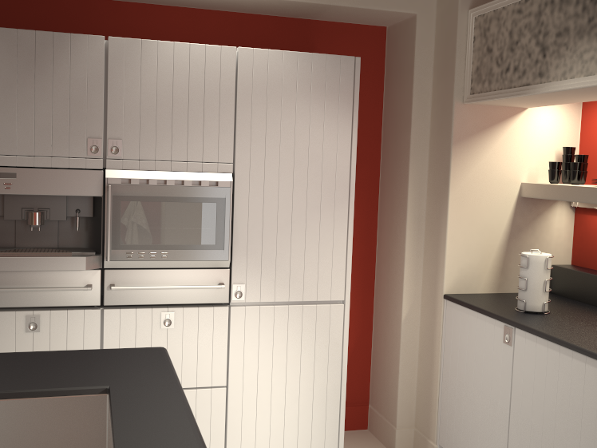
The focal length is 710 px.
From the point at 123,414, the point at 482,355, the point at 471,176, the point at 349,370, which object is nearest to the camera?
the point at 123,414

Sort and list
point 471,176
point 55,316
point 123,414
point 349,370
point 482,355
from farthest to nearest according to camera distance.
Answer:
point 349,370 > point 471,176 > point 482,355 > point 55,316 > point 123,414

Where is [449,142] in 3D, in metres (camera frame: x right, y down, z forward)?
(0.84, -0.45, 3.92)

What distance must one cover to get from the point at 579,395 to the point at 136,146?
7.38ft

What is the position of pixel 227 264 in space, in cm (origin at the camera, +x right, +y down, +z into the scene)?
(-36, 20, 355)

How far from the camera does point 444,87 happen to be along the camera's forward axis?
398 cm

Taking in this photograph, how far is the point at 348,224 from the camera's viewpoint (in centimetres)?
375

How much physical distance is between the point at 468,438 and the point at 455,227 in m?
1.13

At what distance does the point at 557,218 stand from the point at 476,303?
0.83 m

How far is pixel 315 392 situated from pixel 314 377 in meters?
0.08

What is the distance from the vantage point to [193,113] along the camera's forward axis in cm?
345

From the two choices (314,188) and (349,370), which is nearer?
(314,188)

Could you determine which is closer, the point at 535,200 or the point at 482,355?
the point at 482,355

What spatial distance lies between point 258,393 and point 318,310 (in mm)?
532

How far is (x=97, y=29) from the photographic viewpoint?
157 inches

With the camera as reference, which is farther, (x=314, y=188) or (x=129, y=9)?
(x=129, y=9)

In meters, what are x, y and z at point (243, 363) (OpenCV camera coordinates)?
(-0.29, 0.72, 3.64)

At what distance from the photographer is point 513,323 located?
130 inches

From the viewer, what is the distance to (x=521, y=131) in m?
4.02

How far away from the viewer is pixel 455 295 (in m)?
3.92

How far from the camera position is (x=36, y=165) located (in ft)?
10.7

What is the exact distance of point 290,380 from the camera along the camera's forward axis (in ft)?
12.2

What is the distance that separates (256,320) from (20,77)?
1.62 metres
